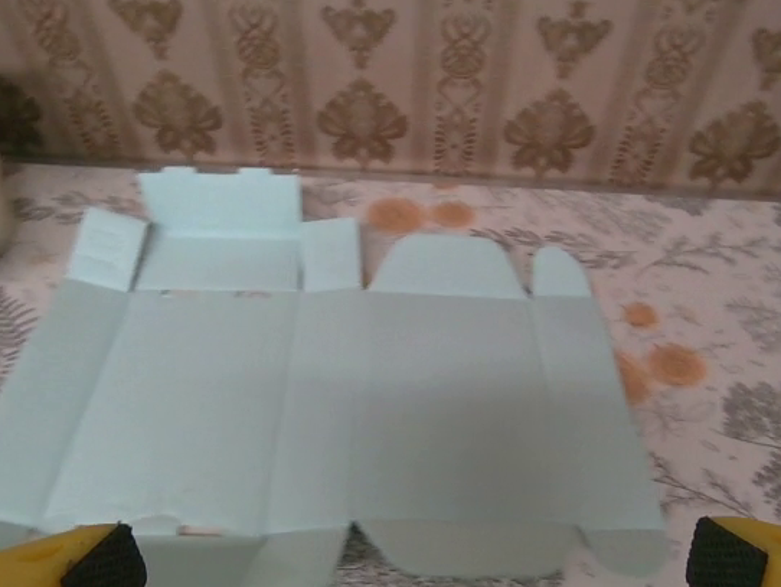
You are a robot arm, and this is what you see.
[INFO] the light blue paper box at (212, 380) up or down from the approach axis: down
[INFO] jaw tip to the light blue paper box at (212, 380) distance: 23.4 centimetres
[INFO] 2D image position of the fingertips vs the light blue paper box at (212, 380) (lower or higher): lower
